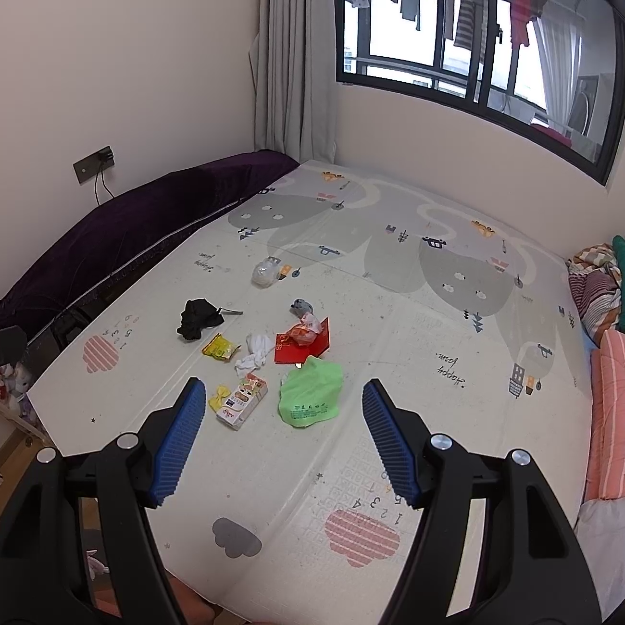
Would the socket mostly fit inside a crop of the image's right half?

no

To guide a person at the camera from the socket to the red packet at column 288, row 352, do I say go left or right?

right

